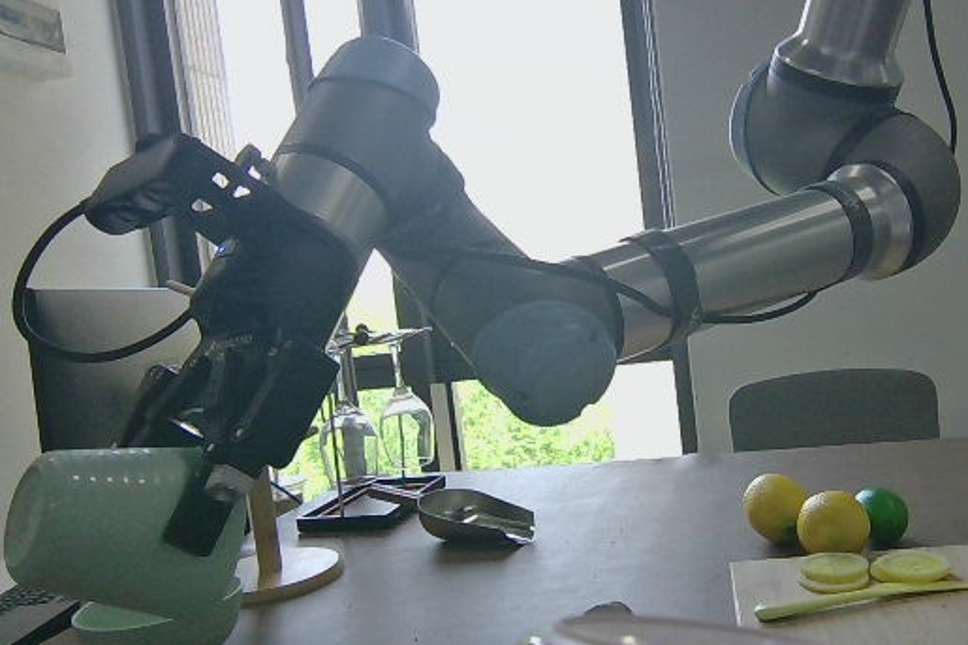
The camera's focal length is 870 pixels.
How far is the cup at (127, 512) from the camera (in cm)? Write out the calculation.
Real span ≈ 7.1 cm
Edge pixels: (110, 604), (140, 449)
Span in the image = √((140 − 110)² + (604 − 449)²) = 158 px
Depth = focal length × real span ÷ span in the image = 870 × 7.1 ÷ 158 = 39.1 cm
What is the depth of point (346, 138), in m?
0.51
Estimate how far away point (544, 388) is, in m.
0.53
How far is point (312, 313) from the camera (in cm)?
47.2
